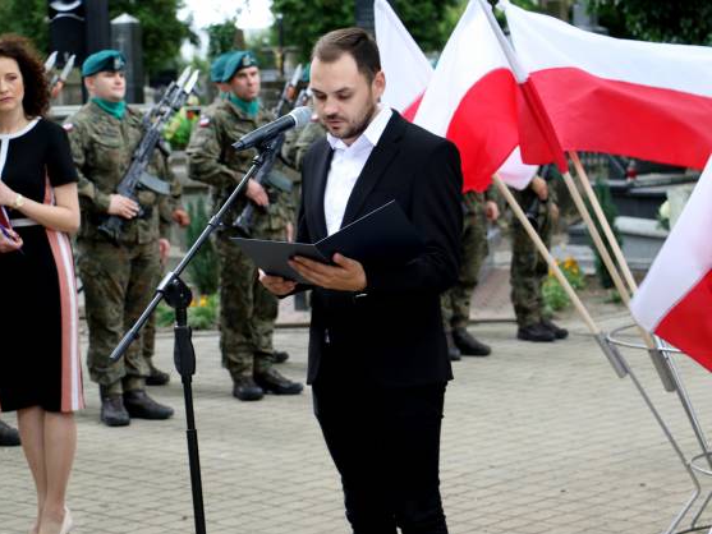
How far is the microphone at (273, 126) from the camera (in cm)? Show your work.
Opposite edges: (235, 149), (311, 110)
True size parallel to the image plane ≈ 29.9 cm
Size in the image = √((311 - 235)² + (149 - 110)²) = 85 px
Focal length ≈ 2190 px
Distance = focal length · true size / size in the image = 2190 · 29.9 / 85 = 770.4 cm
